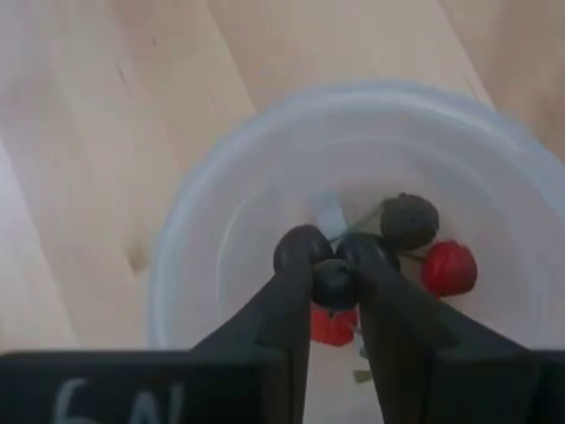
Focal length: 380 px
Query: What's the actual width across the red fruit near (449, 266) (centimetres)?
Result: 2.1
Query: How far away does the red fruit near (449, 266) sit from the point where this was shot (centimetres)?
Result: 15.2
